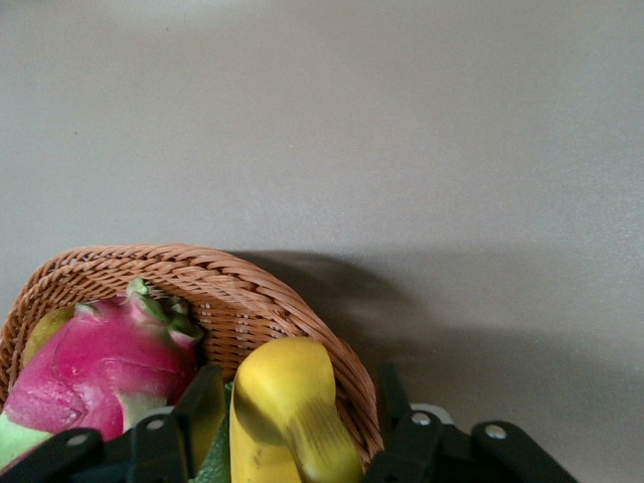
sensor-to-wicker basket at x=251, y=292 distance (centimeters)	19.0
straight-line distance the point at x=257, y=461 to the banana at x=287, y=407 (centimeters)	3.1
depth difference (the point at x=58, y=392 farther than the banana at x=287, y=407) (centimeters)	7.2
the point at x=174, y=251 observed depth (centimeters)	22.0
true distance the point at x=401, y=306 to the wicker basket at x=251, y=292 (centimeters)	8.7
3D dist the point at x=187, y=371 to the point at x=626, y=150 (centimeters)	25.9
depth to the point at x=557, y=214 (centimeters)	18.6
